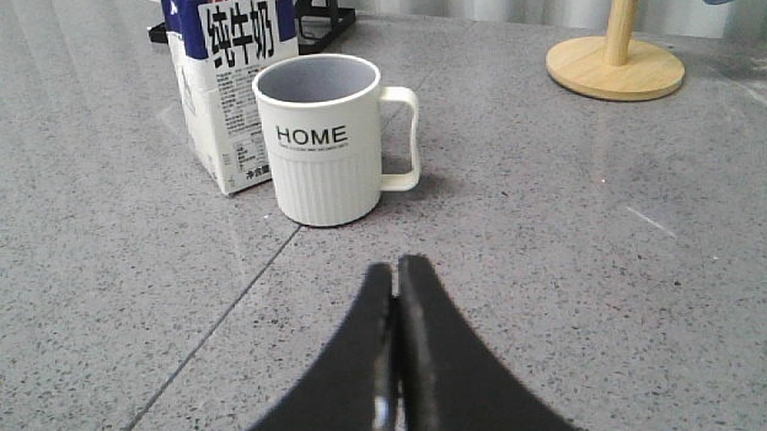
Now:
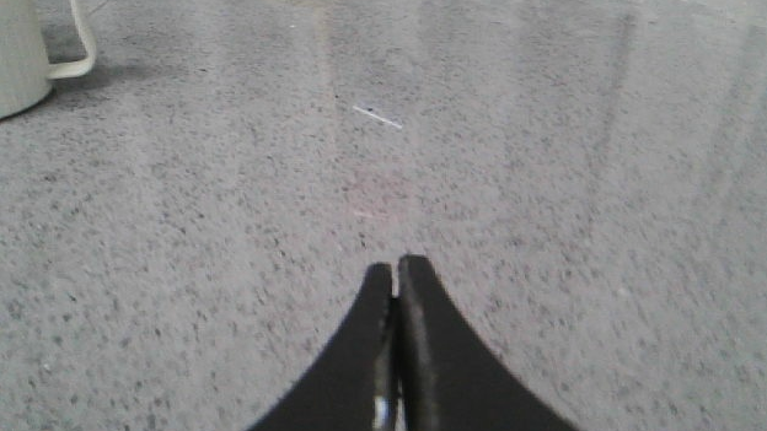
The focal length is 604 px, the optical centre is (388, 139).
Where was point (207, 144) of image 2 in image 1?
[514, 293]
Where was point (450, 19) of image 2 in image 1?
[765, 160]
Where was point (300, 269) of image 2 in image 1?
out of view
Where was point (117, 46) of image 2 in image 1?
[427, 149]
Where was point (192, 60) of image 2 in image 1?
[493, 179]
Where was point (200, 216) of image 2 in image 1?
hidden
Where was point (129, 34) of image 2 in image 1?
[436, 136]
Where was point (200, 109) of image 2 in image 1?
[505, 246]
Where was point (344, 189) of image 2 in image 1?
[654, 390]
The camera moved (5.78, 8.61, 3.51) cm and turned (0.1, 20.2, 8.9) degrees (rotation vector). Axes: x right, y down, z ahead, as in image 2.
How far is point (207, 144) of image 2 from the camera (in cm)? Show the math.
Same point in image 1: (514, 293)
Lens distortion: small
With the camera's turn undone = (514, 293) rotated by (-0.1, -20.2, -8.9) degrees = (322, 287)
Disparity in y = 287 − 144 = 143 px
Pixels from centre = 287 − 139 = 148 px
Depth = (focal length × move down − pixels from centre × move ahead) ÷ disparity = (604 × 8.61 − 148 × 3.51) ÷ 143 = (5200.44 − 519.48) ÷ 143 = 4680.96 ÷ 143 = 32.7 cm
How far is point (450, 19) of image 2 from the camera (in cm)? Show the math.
Same point in image 1: (765, 160)
Lens distortion: small
With the camera's turn undone = (765, 160) rotated by (-0.1, -20.2, -8.9) degrees = (514, 123)
Disparity in y = 123 − 19 = 104 px
Pixels from centre = 123 − 139 = -16 px
Depth = (focal length × move down − pixels from centre × move ahead) ÷ disparity = (604 × 8.61 − (-16) × 3.51) ÷ 104 = (5200.44 − (-56.16)) ÷ 104 = 5256.6 ÷ 104 = 50.5 cm
